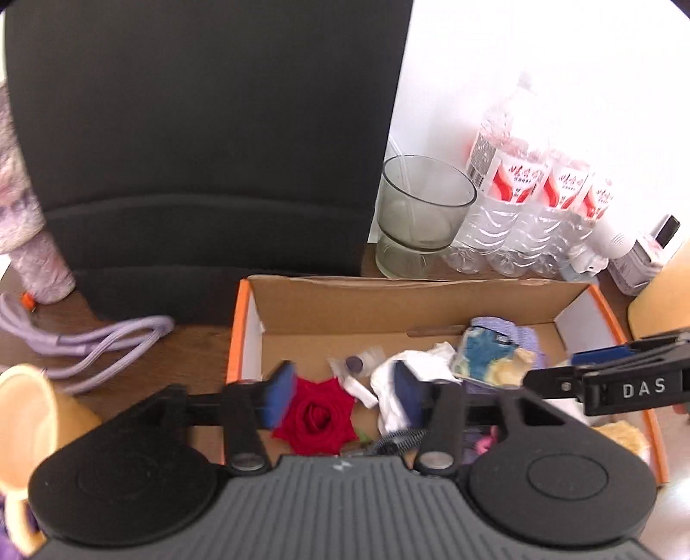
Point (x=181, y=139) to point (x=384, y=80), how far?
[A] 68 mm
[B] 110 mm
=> [B]
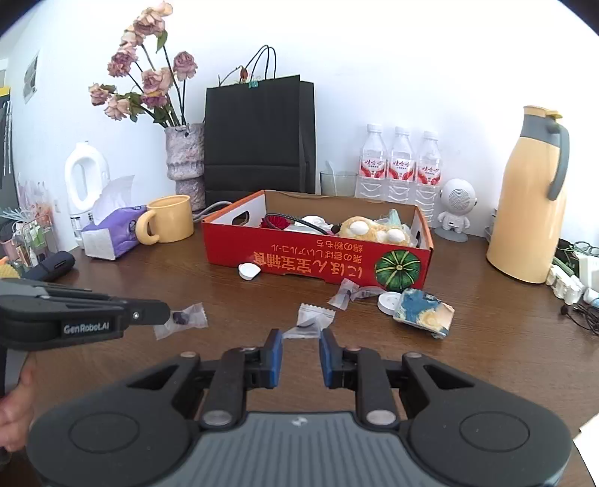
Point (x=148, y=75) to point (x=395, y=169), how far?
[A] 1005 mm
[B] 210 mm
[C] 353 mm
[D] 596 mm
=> [D]
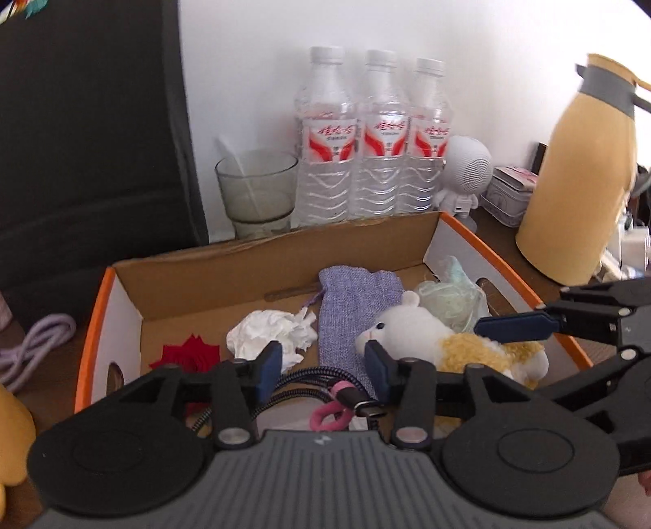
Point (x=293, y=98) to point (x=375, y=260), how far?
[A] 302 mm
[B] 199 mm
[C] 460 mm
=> [B]
